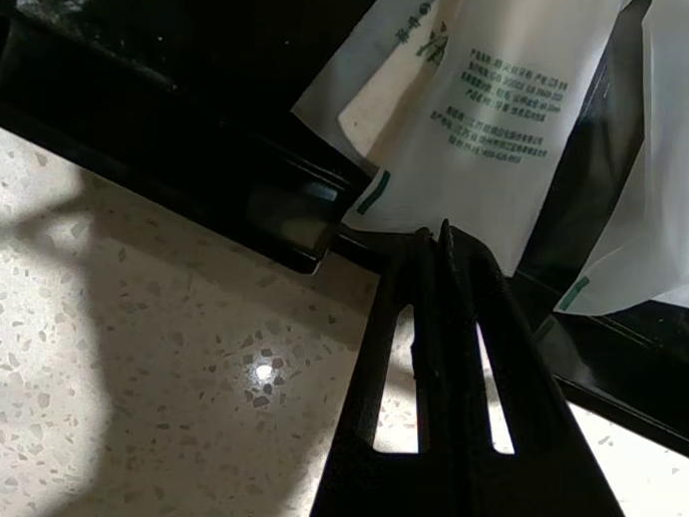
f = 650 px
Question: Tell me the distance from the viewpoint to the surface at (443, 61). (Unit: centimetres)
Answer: Roughly 12.4 centimetres.

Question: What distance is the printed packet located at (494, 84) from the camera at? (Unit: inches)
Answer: Roughly 4.6 inches.

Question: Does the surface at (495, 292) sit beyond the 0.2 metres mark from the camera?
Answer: no

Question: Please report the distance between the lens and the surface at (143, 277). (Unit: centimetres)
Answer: 18.2 centimetres.

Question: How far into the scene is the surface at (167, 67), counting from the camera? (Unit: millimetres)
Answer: Estimated at 144 millimetres.

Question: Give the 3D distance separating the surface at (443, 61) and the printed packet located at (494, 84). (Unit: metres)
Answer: Around 0.012 metres, point to point.

